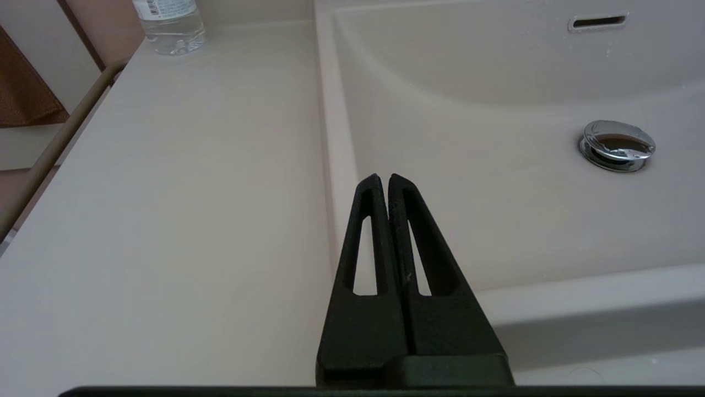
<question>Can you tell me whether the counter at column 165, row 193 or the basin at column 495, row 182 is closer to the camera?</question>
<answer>the counter</answer>
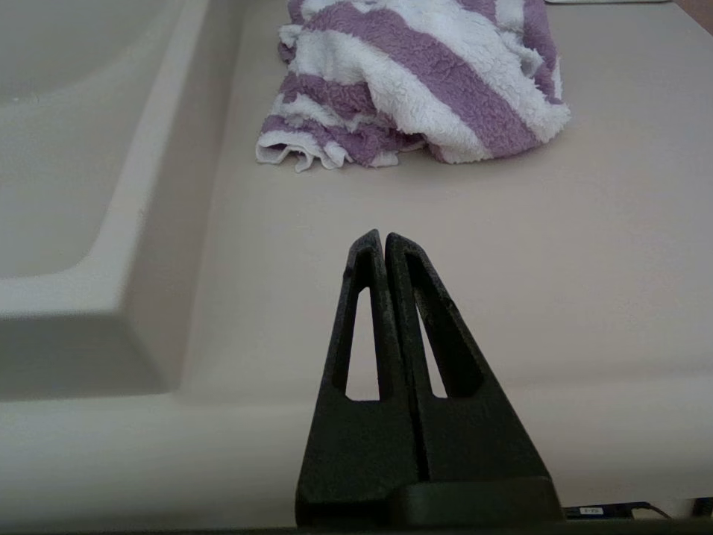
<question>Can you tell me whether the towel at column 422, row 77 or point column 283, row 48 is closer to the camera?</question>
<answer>the towel at column 422, row 77</answer>
